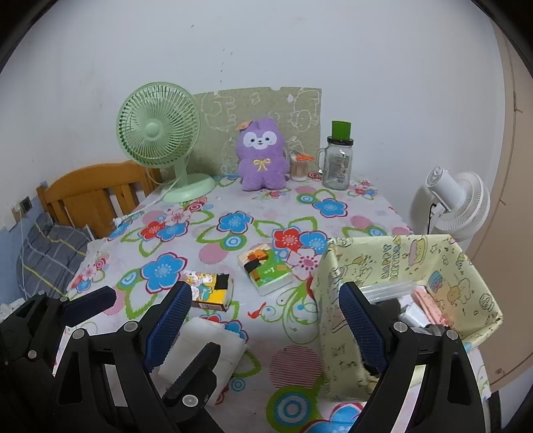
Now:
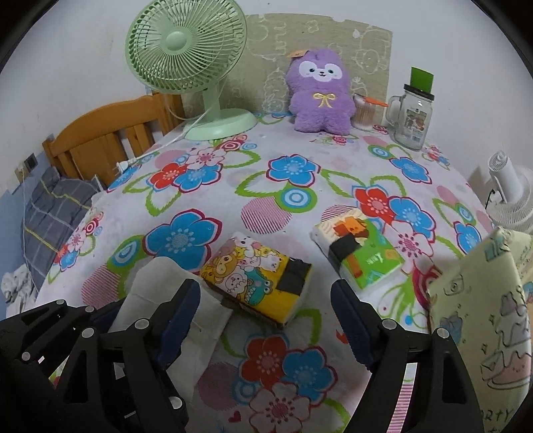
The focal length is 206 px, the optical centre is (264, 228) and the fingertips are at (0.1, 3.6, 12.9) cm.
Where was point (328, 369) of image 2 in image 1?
[243, 332]
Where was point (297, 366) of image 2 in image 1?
[225, 330]
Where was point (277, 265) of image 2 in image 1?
[212, 279]
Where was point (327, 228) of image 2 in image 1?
[243, 257]
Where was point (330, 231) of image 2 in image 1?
[245, 258]
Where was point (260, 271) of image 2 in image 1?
[204, 284]
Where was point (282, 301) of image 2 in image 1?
[219, 294]
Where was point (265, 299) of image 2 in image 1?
[210, 296]
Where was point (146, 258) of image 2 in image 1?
[142, 281]
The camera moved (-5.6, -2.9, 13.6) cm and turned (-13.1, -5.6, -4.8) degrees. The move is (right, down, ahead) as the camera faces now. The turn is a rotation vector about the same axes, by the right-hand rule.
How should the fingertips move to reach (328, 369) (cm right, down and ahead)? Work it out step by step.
Same point in image 1: (243, 332)
Lens distortion: too large to triangulate
Depth by eye ≈ 11.4 cm
Right of the camera ≈ 4.5 cm
Down from the camera ≈ 9.9 cm
From the fingertips = (right, down, depth) - fingertips = (4.5, 9.9, 11.4) - (0.1, 3.6, 12.9) = (4.4, 6.3, -1.5) cm
Would the fingertips close on that exact spot? no
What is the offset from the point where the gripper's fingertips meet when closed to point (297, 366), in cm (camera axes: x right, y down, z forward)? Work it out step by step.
Same point in image 1: (225, 330)
Lens distortion: too large to triangulate
Depth by eye ≈ 11.8 cm
Right of the camera ≈ 2.3 cm
Down from the camera ≈ 9.6 cm
From the fingertips = (right, down, depth) - fingertips = (2.3, 9.6, 11.8) - (0.1, 3.6, 12.9) = (2.2, 6.0, -1.1) cm
Would the fingertips close on that exact spot? no
